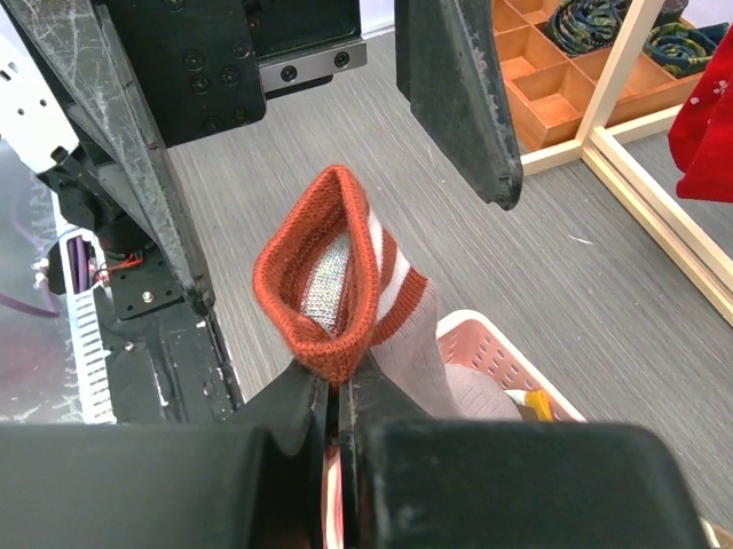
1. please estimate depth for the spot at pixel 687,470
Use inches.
15.8 in.
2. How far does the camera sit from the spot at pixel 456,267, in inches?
20.1 in.
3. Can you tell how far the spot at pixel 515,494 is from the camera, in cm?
3.2 cm.
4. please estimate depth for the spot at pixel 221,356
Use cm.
46.3 cm.
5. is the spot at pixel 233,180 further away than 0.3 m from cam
Yes.
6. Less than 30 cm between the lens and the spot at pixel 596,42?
No.
